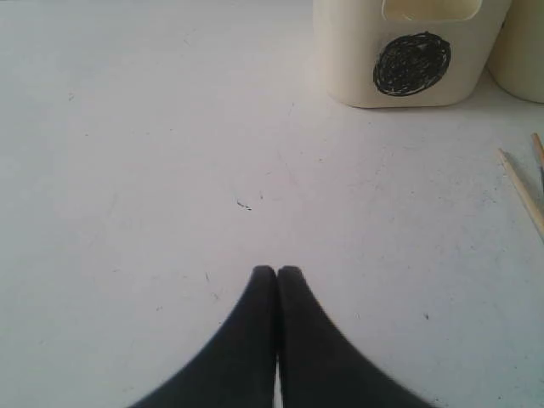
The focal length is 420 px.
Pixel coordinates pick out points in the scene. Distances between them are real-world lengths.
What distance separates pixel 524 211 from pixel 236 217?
213 millimetres

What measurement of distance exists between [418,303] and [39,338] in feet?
0.731

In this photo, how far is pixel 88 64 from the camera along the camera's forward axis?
0.499 m

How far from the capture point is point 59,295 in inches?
10.30

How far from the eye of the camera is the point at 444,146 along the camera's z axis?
0.373 m

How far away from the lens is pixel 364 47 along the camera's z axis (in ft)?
1.210

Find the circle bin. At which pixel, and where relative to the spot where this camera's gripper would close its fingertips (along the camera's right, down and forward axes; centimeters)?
(411, 59), offset (12.4, -14.4, 25.7)

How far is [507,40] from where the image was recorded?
0.416m

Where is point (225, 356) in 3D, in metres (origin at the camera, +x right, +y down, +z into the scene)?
(-0.008, 0.030, 0.073)

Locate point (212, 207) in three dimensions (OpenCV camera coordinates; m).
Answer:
(-0.045, 0.017, 0.318)

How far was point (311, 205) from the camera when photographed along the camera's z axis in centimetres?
31.9

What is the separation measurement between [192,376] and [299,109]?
37.3cm

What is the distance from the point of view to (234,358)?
2.86 inches

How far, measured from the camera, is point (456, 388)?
8.62 inches

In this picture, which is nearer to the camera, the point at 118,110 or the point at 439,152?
the point at 439,152

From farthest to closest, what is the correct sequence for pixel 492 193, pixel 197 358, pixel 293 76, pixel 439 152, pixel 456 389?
1. pixel 293 76
2. pixel 439 152
3. pixel 492 193
4. pixel 456 389
5. pixel 197 358

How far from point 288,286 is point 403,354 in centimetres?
16.4
